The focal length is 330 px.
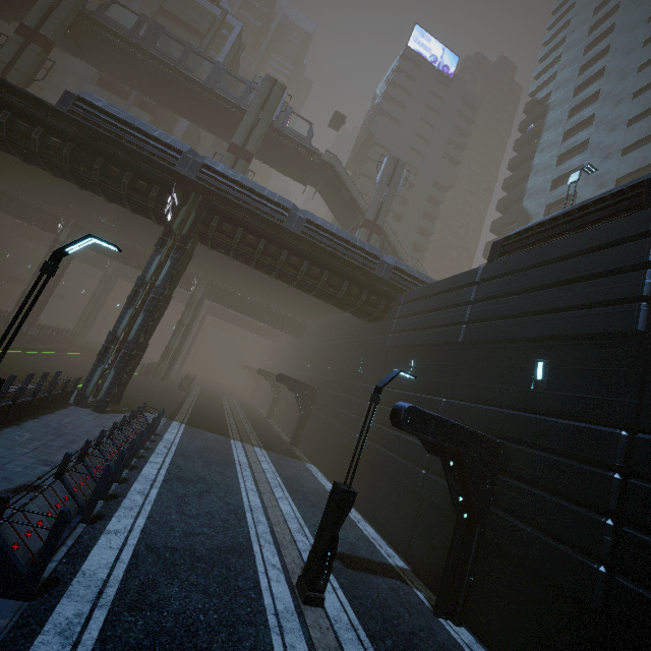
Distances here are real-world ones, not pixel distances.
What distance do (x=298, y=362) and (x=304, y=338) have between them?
3.31 metres

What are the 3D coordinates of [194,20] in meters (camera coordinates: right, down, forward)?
(-17.08, -39.81, 42.53)

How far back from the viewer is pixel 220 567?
288 inches

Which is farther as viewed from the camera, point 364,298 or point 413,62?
point 413,62

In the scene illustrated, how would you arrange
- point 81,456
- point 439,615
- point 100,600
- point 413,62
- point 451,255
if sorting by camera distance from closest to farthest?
point 100,600
point 81,456
point 439,615
point 413,62
point 451,255

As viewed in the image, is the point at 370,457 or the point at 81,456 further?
the point at 370,457

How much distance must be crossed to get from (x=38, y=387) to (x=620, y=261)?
18.7 meters

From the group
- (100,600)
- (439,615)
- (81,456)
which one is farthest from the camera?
(439,615)

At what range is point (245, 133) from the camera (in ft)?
95.8

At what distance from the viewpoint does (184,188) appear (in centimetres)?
1752

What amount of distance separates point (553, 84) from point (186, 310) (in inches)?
1974

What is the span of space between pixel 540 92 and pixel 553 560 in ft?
172

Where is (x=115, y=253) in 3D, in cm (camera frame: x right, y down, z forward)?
(-2184, -746, 3384)

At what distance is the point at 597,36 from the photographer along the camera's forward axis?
35.1 metres

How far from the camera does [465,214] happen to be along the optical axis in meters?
79.6

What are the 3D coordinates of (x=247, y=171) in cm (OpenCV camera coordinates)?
(-699, -1385, 2925)

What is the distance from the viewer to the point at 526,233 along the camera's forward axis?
13.1 m

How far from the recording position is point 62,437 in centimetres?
1099

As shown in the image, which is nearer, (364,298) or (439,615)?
(439,615)

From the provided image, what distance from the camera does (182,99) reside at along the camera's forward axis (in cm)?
3170

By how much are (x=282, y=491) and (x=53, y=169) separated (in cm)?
1939

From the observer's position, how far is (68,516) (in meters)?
5.05

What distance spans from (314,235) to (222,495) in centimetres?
1353
